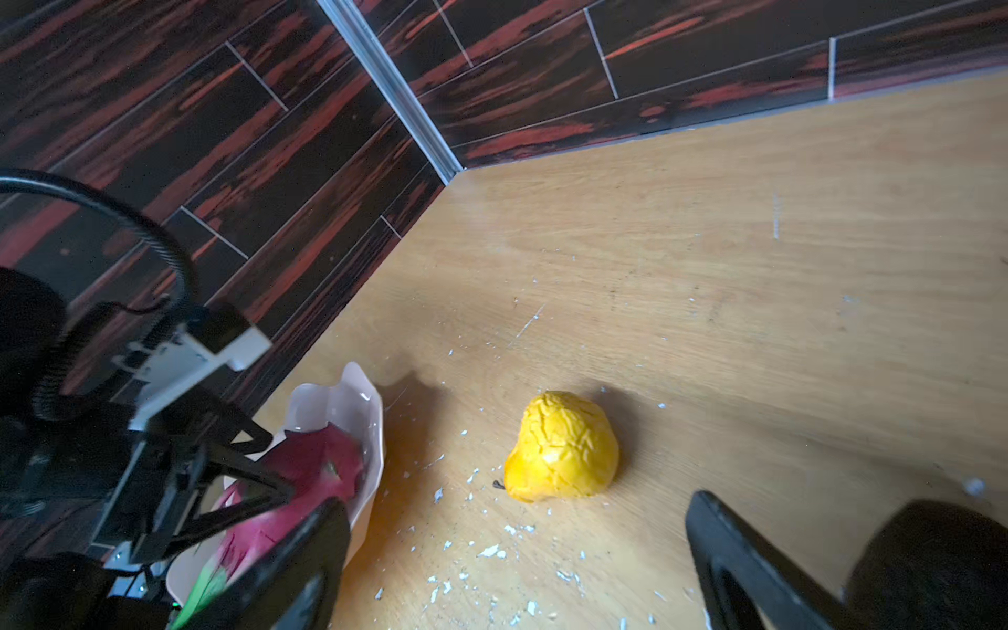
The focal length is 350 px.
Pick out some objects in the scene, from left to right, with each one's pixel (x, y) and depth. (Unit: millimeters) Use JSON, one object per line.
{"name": "white bowl", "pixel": [354, 405], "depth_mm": 380}
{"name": "yellow pear", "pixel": [566, 445], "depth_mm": 207}

